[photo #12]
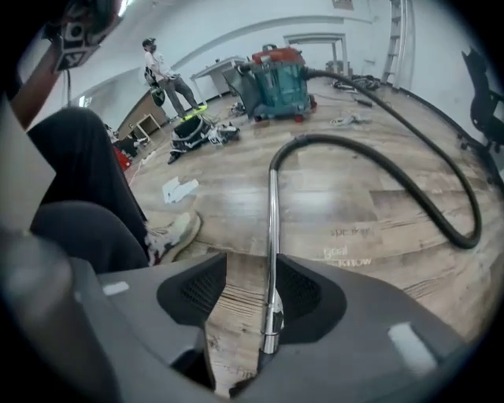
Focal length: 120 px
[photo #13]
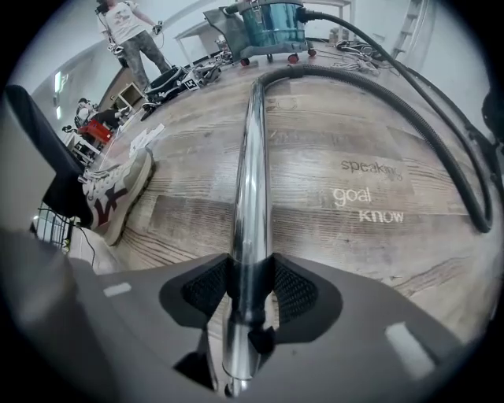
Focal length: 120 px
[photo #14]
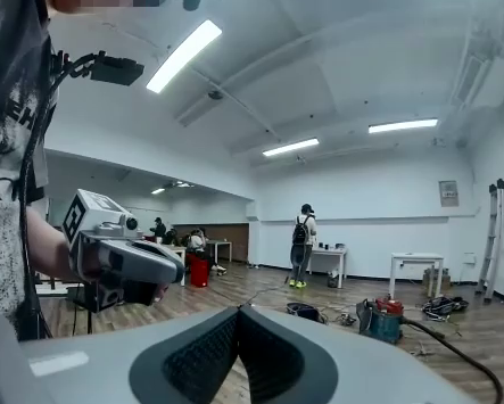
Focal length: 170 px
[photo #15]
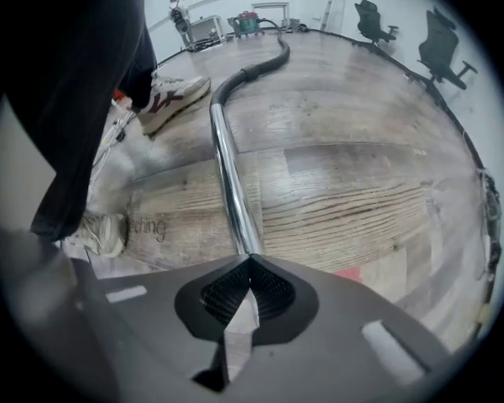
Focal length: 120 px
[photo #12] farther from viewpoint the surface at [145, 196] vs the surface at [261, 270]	The surface at [145, 196].
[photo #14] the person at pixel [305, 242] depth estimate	316.5 centimeters.
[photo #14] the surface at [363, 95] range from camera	251.2 centimeters.
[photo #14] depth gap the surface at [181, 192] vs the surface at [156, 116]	300.7 centimeters.
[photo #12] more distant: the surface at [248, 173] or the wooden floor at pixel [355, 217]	The surface at [248, 173].
